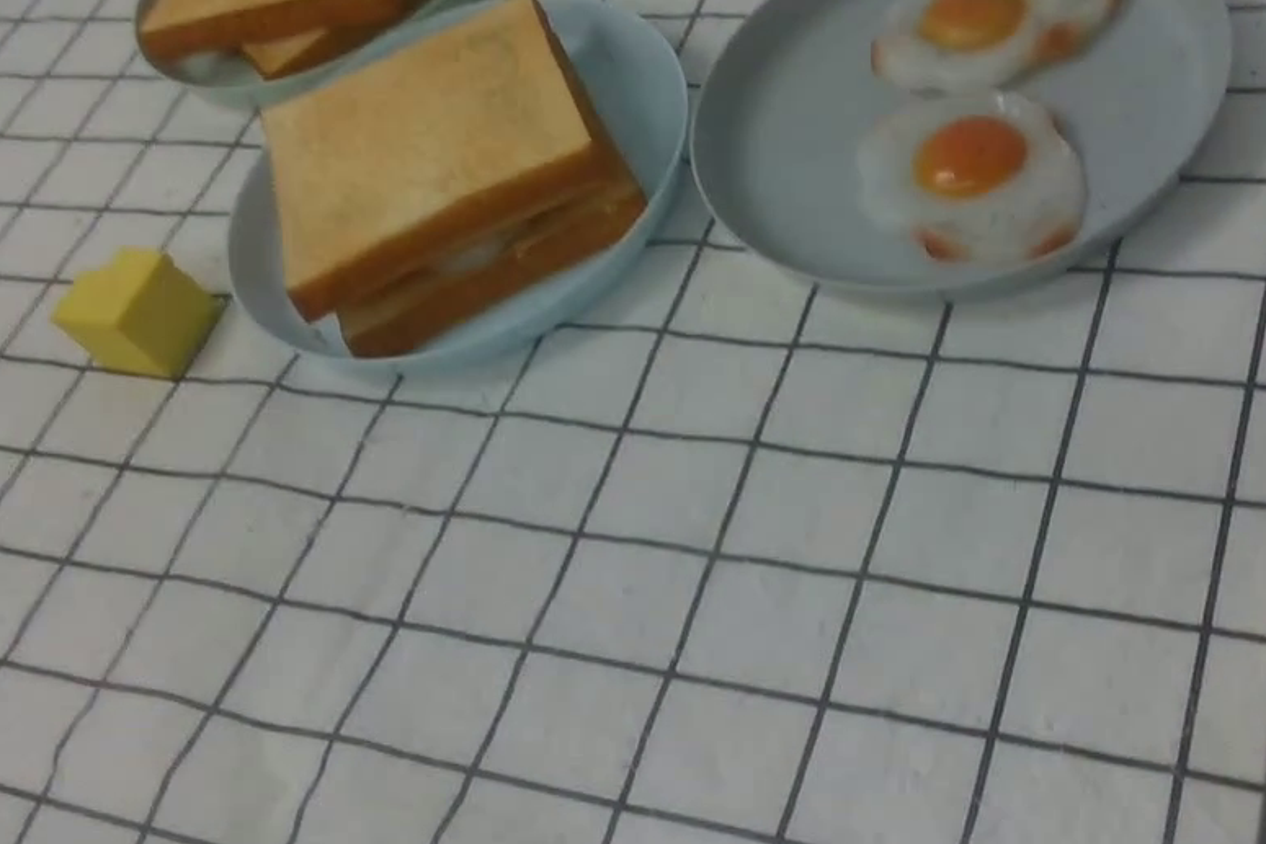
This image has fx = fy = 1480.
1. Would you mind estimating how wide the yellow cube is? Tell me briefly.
Probably around 4.8 cm.
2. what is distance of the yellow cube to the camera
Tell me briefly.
Depth: 54.4 cm.
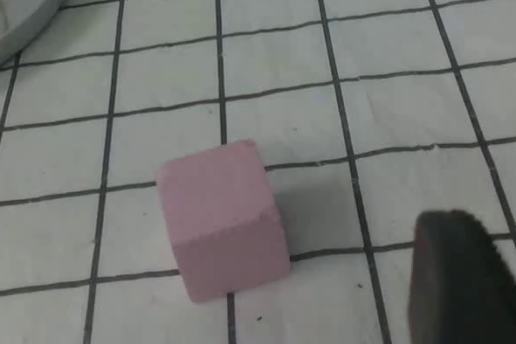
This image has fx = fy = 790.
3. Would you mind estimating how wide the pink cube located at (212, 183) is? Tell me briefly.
Probably around 3.4 cm.
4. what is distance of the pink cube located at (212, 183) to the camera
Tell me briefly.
Depth: 25.2 cm.
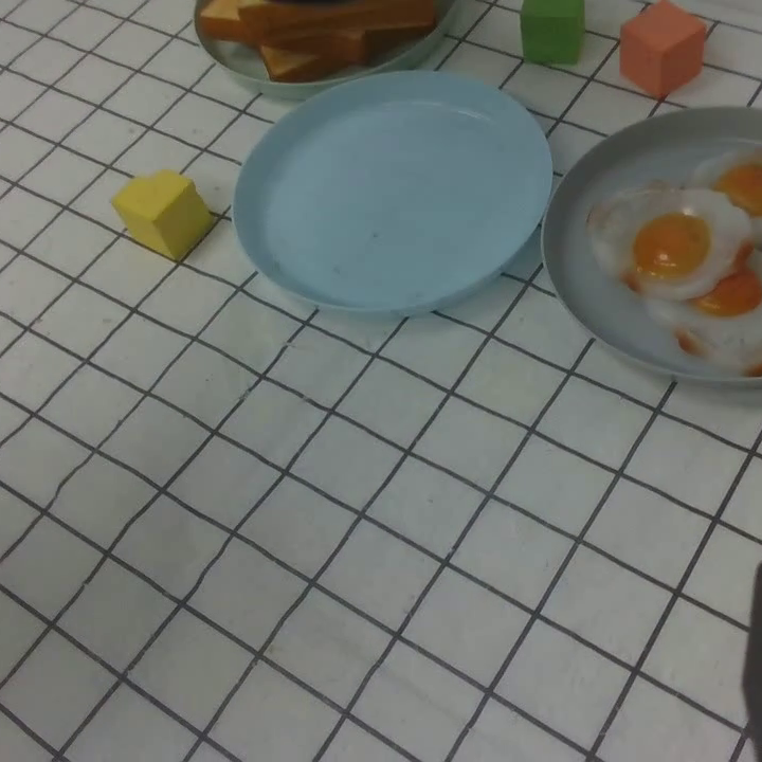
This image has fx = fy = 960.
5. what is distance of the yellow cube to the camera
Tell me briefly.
Depth: 54.5 cm.
